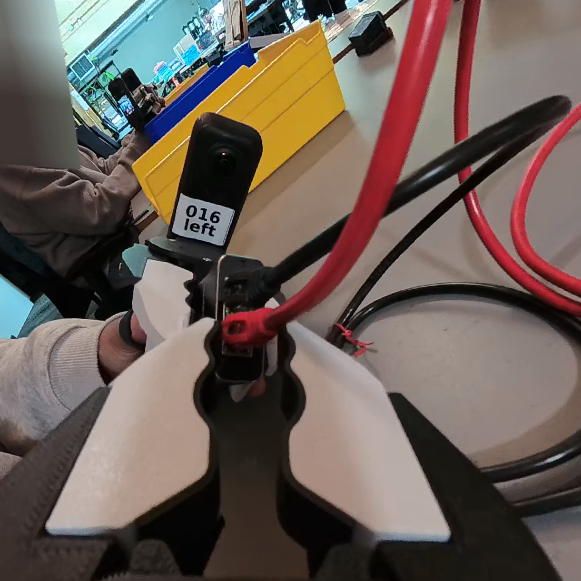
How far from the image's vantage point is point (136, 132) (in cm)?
108.4

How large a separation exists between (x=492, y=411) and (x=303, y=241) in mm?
232

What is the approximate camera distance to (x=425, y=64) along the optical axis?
7.1cm

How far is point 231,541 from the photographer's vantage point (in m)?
0.17

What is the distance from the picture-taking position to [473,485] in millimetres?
72

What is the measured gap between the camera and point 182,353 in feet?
0.34

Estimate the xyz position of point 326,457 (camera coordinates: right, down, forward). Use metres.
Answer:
(0.007, 0.034, 0.074)

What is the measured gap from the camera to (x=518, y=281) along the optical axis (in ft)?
0.63

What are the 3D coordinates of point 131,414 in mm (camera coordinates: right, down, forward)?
(-36, 28, 80)

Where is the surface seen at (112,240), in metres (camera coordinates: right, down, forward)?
(-0.504, -0.131, 1.052)

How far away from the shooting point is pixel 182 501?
62 millimetres

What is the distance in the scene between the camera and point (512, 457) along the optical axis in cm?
14.9

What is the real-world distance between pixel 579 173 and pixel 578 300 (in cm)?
9.8

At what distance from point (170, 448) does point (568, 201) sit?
25.0 cm

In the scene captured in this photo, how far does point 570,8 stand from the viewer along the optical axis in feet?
1.34
